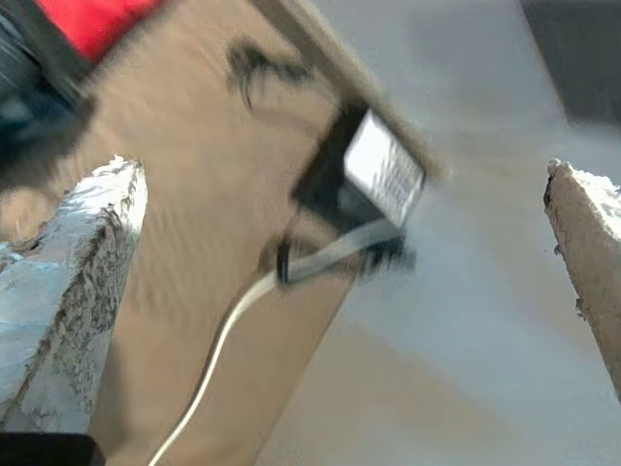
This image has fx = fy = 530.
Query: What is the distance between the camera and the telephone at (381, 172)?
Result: around 30 in
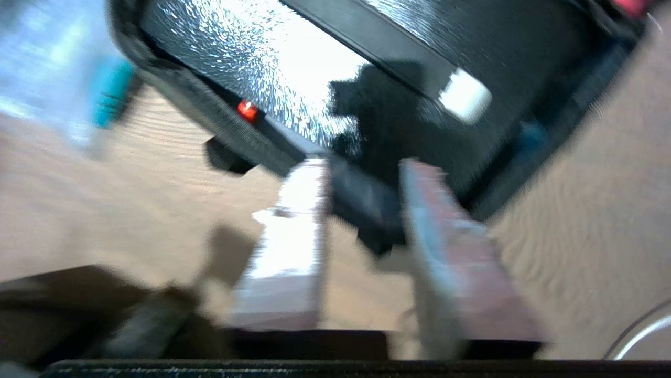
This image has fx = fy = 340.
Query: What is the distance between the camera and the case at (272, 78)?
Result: around 10 in
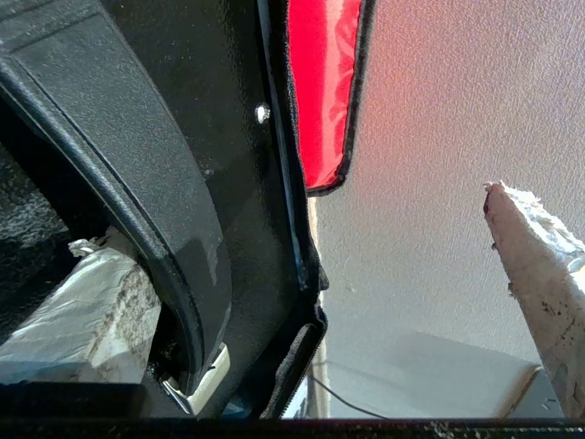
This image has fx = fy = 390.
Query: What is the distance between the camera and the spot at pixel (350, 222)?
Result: around 18 in
